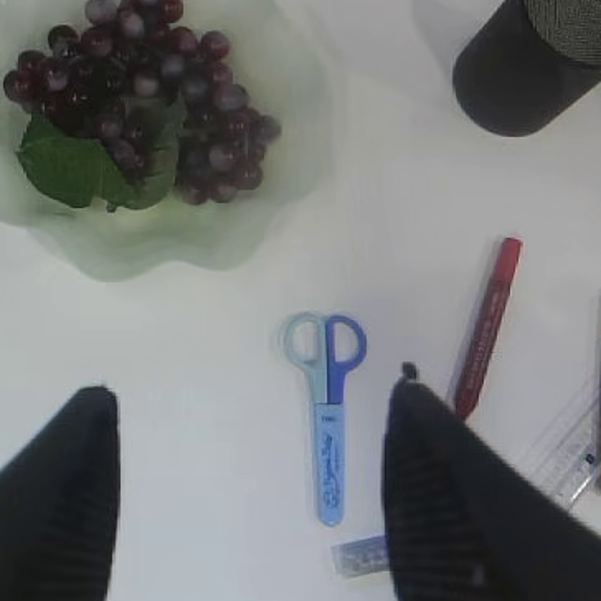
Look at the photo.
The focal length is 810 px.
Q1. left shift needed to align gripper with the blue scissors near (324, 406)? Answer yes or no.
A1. No

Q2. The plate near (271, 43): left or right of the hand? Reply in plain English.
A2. The plate near (271, 43) is positioned to the gripper's right.

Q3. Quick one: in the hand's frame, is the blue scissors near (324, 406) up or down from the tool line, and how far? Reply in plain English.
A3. For the arm to point straight at the blue scissors near (324, 406), its up/down shift in the tool frame is 20.3 cm down.

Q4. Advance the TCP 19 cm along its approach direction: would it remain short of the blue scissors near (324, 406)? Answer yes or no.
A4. Yes

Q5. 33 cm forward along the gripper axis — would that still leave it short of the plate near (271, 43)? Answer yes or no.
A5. Yes

